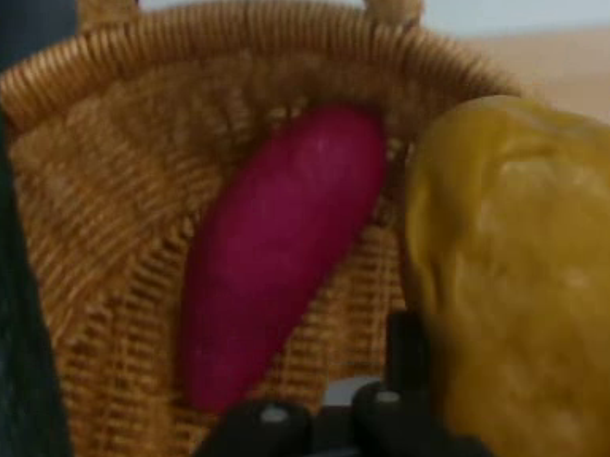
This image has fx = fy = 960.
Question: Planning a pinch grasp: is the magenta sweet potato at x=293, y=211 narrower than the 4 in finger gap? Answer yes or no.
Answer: Yes.

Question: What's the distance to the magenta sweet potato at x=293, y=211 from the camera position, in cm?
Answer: 29.6 cm.

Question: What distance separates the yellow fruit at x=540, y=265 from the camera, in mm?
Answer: 155 mm.

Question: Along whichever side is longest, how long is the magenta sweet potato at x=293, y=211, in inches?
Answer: 4.0 in.

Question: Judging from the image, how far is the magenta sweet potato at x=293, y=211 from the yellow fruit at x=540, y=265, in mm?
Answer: 150 mm.

